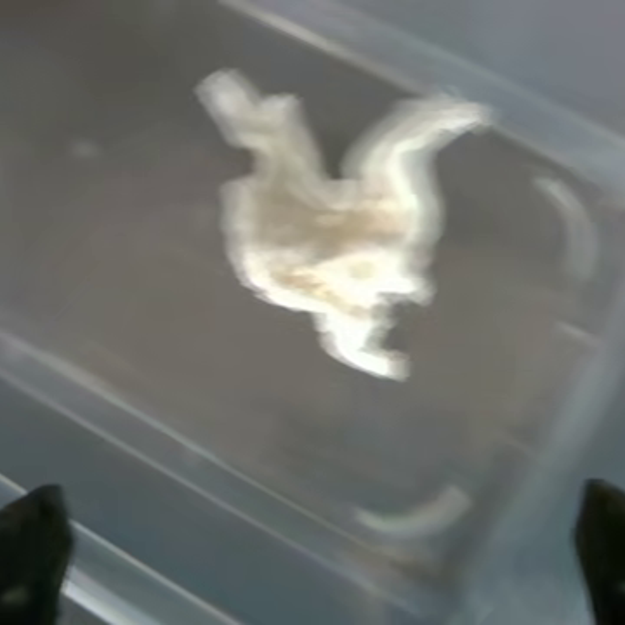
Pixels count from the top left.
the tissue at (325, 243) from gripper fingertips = 14 centimetres.
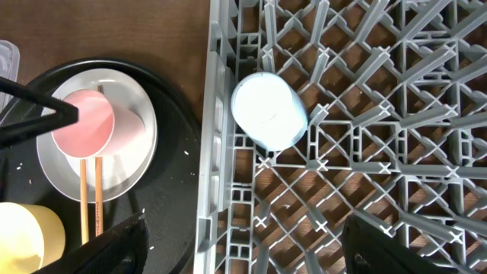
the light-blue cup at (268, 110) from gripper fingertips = 14 centimetres.
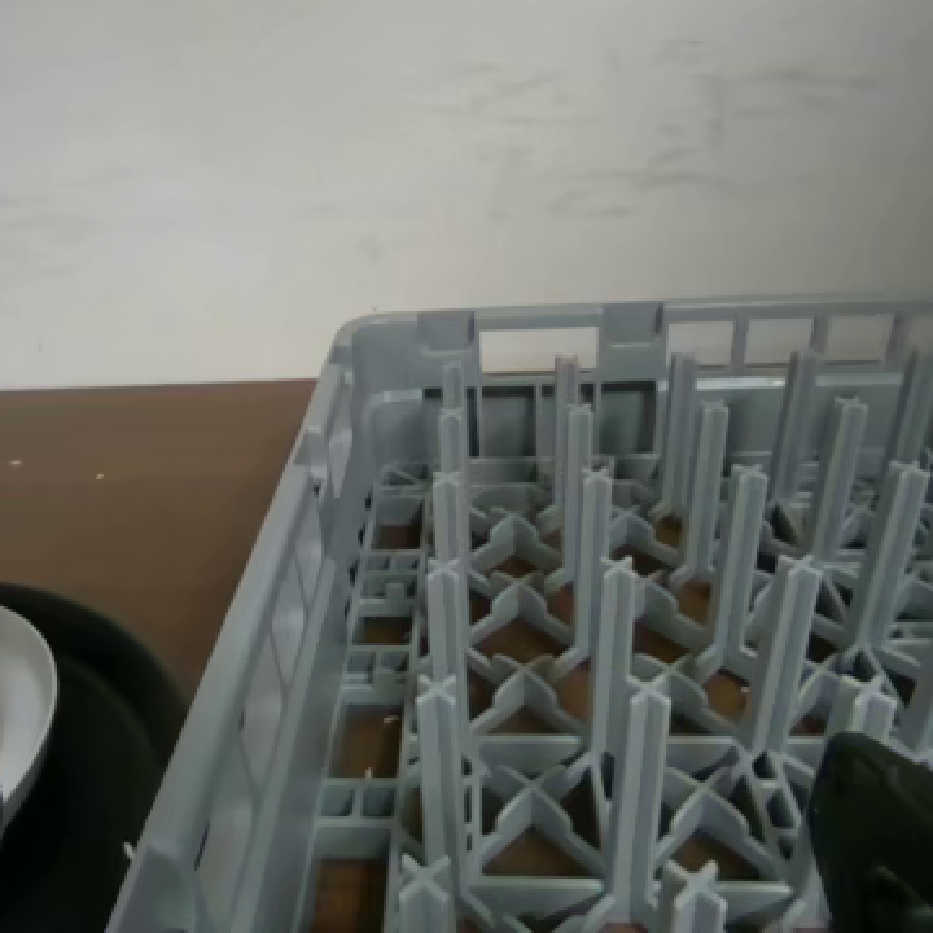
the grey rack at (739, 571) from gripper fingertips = 26 centimetres.
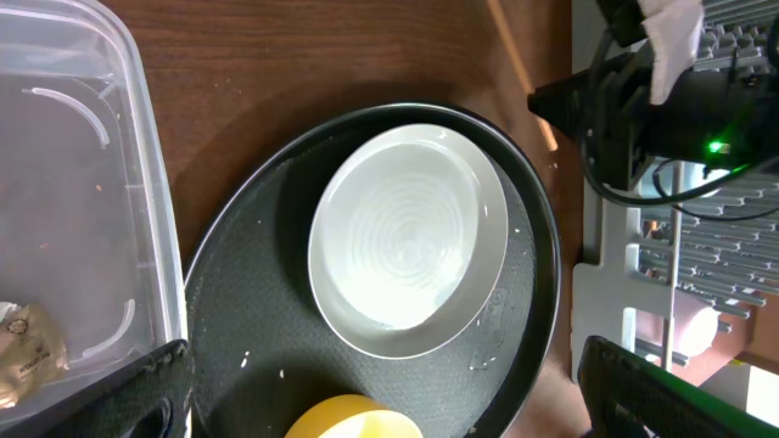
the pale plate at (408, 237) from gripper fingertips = 23 centimetres.
